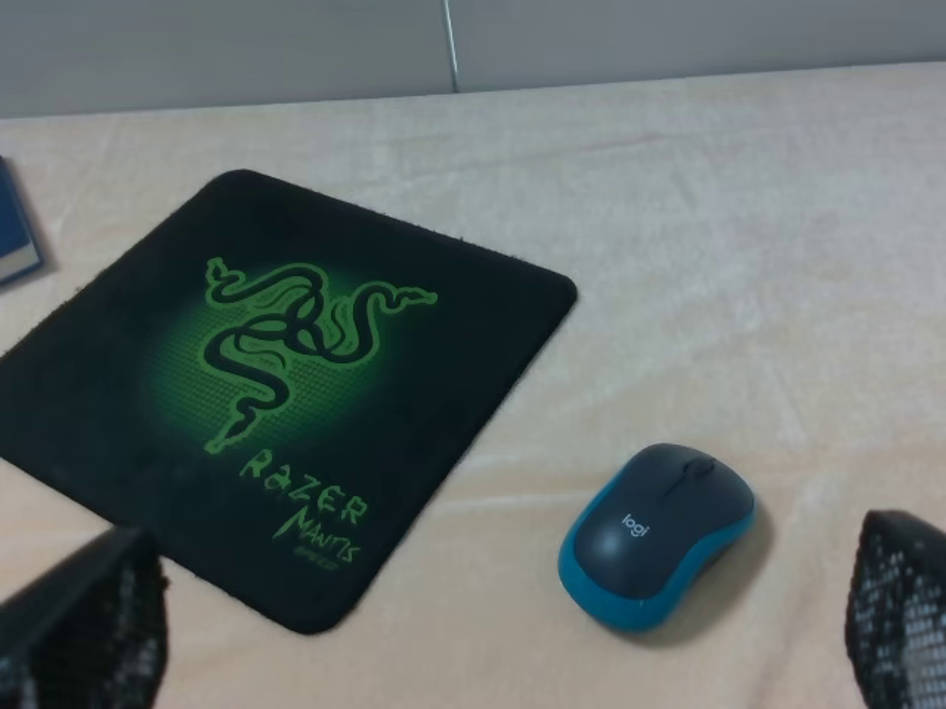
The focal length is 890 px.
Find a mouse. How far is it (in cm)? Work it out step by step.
Position in the image: (674, 508)
Edge pixels: (583, 609), (719, 461)
Size in pixels = sqrt((719 - 583)^2 + (609 - 461)^2) = 201 px
Physical size: about 9.1 cm
Distance = focal length * physical size / size in pixels = 890 * 9.1 / 201 = 40.3 cm
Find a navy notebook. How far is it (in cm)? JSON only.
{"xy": [21, 257], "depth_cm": 59.1}
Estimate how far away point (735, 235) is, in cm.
54.1
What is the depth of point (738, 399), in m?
0.457
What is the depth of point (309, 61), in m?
0.670
